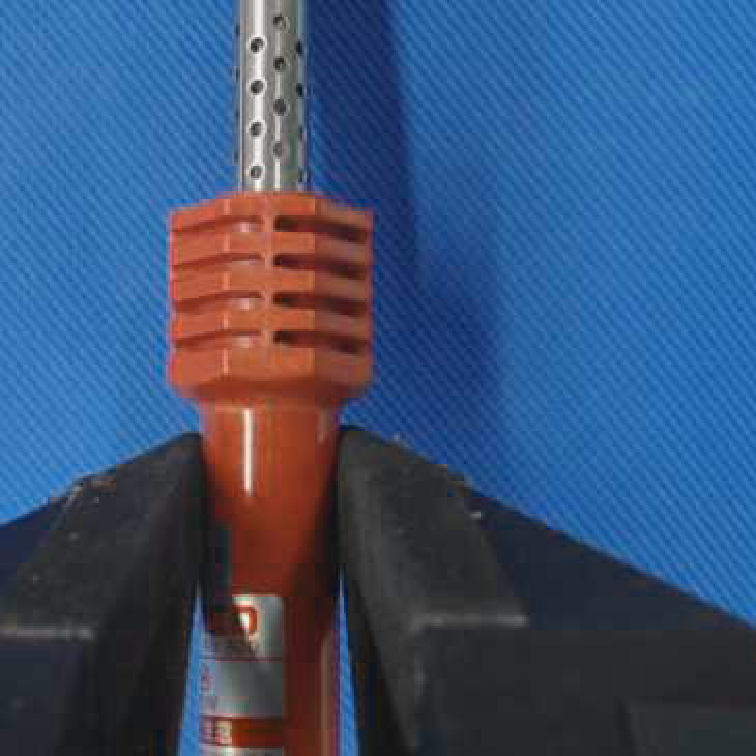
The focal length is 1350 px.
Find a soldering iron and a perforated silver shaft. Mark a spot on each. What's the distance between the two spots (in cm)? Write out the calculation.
Soldering iron: pixel (266, 502), depth ≈ 15.3 cm
Perforated silver shaft: pixel (272, 46), depth ≈ 15.8 cm
Offset across the image ≈ 5.3 cm
Depth offset = 15.8 − 15.3 = 0.5 cm
Straight-line distance = √(offset across the image² + depth offset²) = √(5.3² + 0.5²) = 5.3 cm
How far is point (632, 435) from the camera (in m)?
0.177
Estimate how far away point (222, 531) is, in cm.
15.4
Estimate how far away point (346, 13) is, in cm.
17.5
